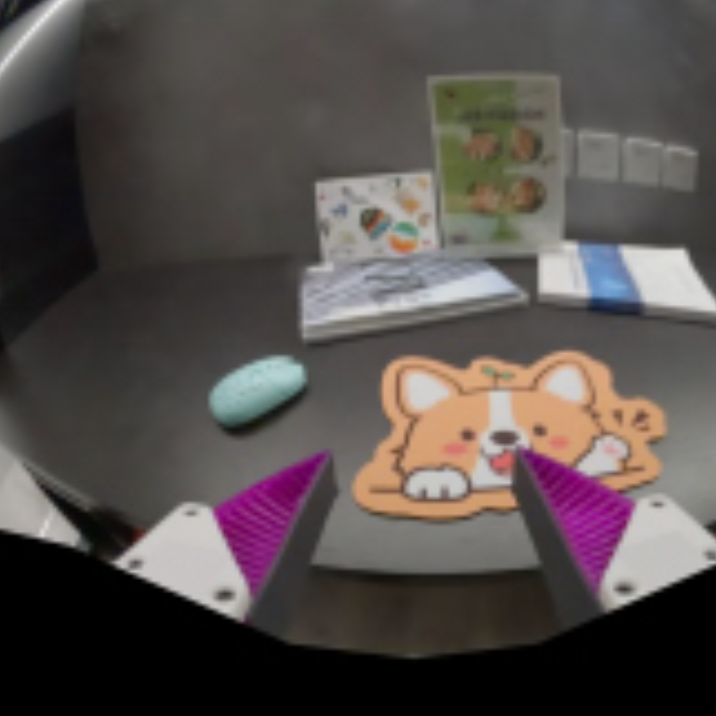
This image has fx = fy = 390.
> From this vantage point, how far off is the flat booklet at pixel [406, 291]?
53.4 centimeters
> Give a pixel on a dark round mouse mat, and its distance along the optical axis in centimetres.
not visible
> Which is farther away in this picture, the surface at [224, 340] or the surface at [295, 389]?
the surface at [224, 340]
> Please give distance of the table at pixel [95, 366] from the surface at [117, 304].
23.3 centimeters
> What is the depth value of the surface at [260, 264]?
73.5 centimeters
